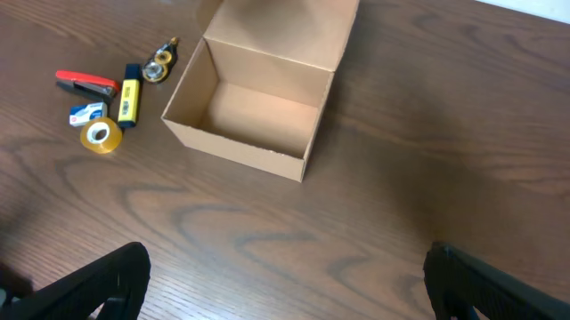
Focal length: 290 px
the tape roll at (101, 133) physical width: 2 inches
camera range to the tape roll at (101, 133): 18 inches
